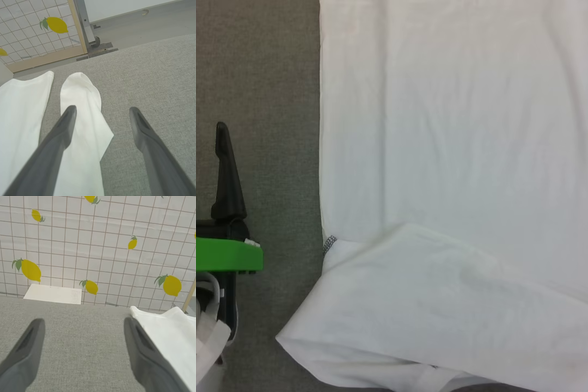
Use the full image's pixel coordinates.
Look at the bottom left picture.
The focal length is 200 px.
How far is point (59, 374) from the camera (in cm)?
21.6
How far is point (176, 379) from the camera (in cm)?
7.1
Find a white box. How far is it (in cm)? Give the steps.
Location: (53, 293)
Opposite edges: (26, 291), (81, 297)
Size in pixels = √((81 − 26)² + (297 − 291)²) = 55 px
Real size ≈ 22.3 cm
Depth = focal length × real size / size in pixels = 200 × 22.3 / 55 = 81.1 cm
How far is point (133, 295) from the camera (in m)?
0.872
